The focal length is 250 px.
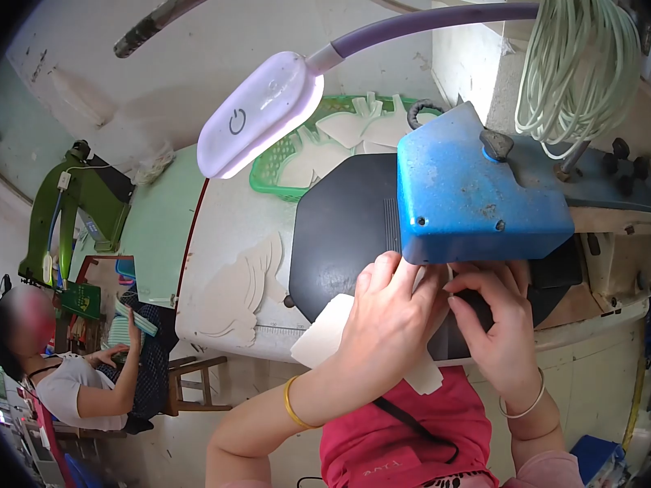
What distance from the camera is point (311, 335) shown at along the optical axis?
0.220m

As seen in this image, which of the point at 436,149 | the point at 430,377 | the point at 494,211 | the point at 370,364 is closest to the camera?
the point at 494,211

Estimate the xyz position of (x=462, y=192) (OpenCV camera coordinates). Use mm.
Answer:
(74, -28, 121)

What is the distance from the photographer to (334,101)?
0.489m

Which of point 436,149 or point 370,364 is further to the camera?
point 370,364

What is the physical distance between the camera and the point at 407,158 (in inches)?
5.38

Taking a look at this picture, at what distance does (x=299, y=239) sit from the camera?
262mm

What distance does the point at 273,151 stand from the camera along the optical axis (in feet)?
1.577

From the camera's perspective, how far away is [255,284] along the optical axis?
0.446 meters

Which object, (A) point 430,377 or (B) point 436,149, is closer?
(B) point 436,149

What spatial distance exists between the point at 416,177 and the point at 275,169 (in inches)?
16.08

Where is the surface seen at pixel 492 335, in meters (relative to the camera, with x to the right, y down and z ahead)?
(0.128, 0.071, 0.153)

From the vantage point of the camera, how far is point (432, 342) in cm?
19.8

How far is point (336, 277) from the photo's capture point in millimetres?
239

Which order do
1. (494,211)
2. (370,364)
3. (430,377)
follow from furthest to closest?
(430,377) > (370,364) > (494,211)

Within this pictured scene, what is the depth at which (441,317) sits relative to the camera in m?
0.202

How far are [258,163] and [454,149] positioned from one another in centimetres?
39.2

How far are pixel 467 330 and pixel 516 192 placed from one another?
0.113 metres

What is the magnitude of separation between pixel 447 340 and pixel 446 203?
140 mm

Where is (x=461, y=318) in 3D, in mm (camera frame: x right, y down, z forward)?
(109, 60, 175)

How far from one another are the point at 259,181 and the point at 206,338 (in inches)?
12.84

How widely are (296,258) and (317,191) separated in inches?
3.20
